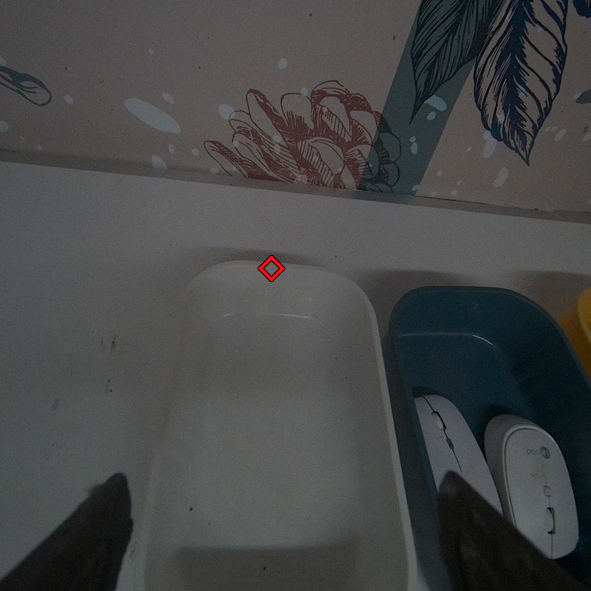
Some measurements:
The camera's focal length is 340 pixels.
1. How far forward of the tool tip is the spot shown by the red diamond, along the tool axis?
21.9 cm
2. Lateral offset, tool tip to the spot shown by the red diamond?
left by 0.9 cm
